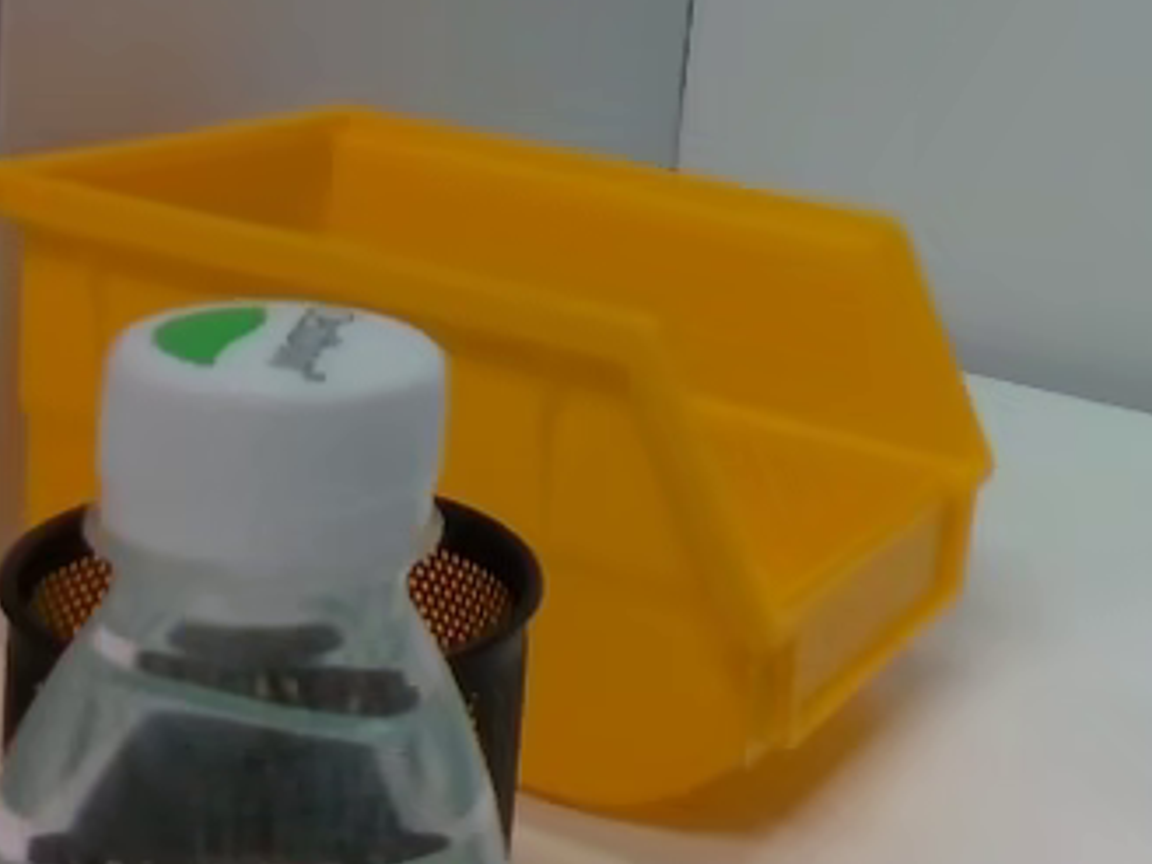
(1) Relative to the bottle cap located at (271, 428), is steering to the left a move away from or toward it?
[a] toward
[b] away from
Solution: a
(2) Would turning the camera left reduce the error in centring the bottle cap located at (271, 428)?
[a] no
[b] yes
Solution: b
